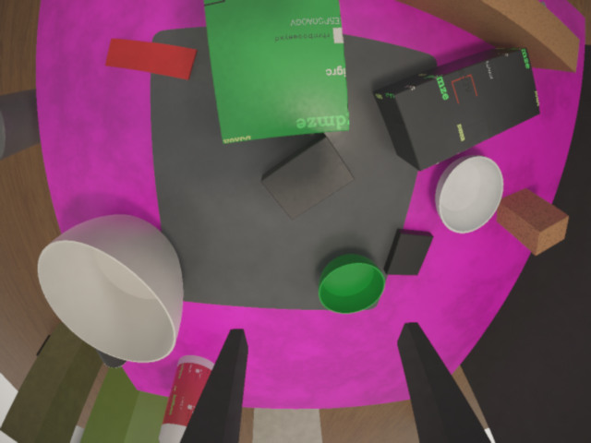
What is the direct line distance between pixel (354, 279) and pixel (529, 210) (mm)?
233
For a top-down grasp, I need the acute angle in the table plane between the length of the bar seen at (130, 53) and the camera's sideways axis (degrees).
19
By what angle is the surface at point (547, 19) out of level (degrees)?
0
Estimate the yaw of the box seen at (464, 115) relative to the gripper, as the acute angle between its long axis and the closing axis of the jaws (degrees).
26
